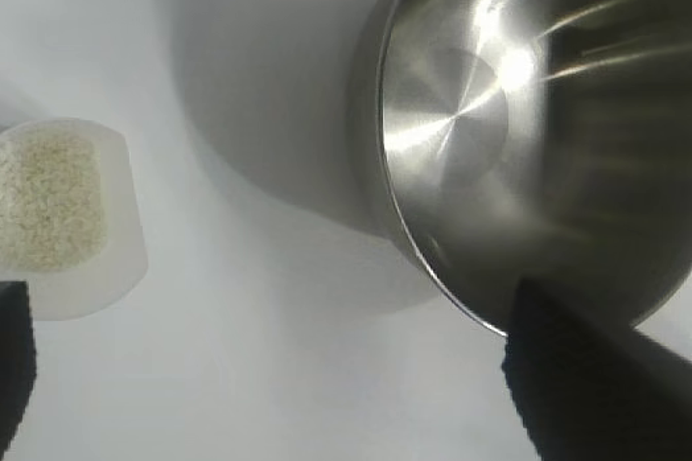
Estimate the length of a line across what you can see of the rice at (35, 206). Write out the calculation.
Actual size ≈ 6.0 cm
Edges: (26, 132), (44, 271)
Size in the image = √((44 - 26)² + (271 - 132)²) = 140 px
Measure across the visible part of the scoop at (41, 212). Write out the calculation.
Actual size ≈ 8.4 cm
Edges: (25, 122), (60, 319)
Size in the image = √((60 - 25)² + (319 - 122)²) = 200 px
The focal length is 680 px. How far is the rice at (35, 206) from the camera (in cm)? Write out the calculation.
Depth = focal length · actual size / size in the image = 680 · 6.0 / 140 = 29.1 cm
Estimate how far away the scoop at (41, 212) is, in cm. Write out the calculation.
Depth = focal length · actual size / size in the image = 680 · 8.4 / 200 = 28.6 cm
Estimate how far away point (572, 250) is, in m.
0.349
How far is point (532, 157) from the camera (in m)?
0.379
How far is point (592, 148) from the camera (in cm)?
36.4
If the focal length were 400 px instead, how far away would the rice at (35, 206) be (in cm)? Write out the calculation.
Depth = focal length · actual size / size in the image = 400 · 6.0 / 140 = 17.1 cm
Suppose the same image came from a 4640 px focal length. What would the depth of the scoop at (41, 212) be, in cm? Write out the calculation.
Depth = focal length · actual size / size in the image = 4640 · 8.4 / 200 = 194.9 cm
